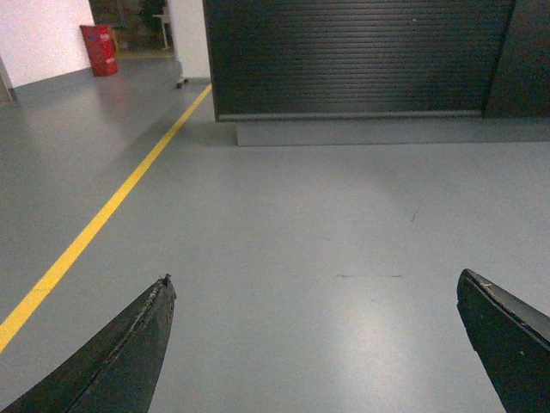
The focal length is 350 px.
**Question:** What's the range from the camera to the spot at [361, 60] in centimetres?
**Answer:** ~160.6 centimetres

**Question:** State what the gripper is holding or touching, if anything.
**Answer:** The gripper is not holding or touching anything.

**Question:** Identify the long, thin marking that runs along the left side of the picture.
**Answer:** A yellow floor line

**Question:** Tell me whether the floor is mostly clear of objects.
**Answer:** Yes, it is mostly clear.

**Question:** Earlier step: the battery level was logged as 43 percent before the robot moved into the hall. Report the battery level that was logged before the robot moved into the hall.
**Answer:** 43 percent

